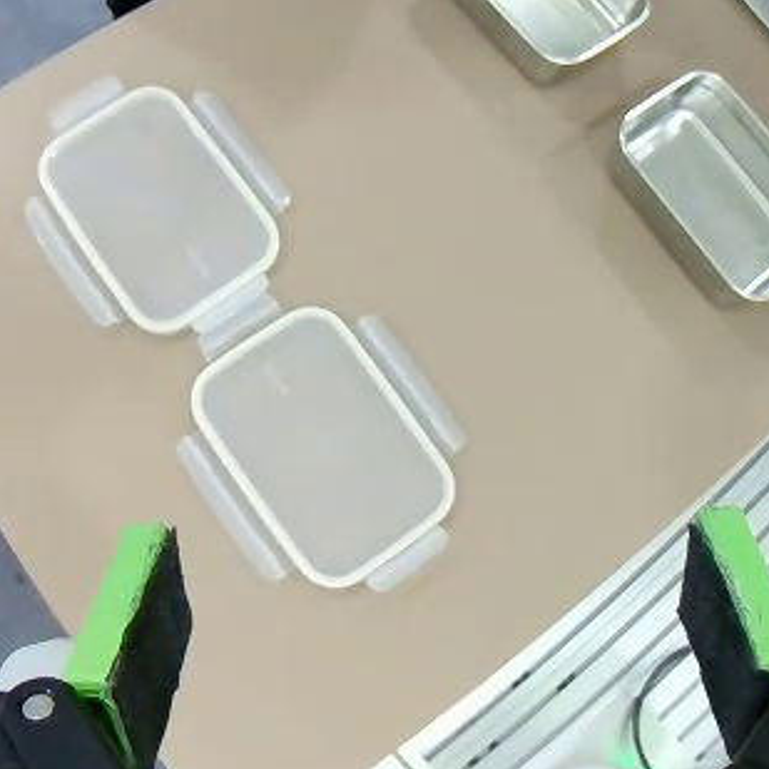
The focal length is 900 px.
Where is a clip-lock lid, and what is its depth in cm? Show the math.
Pixel: (140, 182)
Opposite edges: (88, 258), (224, 158)
Size in the image = √((224 − 88)² + (258 − 158)²) = 169 px
Real size ≈ 13.1 cm
Depth = focal length × real size / size in the image = 900 × 13.1 / 169 = 69.8 cm
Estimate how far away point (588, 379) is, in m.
0.687
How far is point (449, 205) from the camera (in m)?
0.710
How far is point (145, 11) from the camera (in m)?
0.715
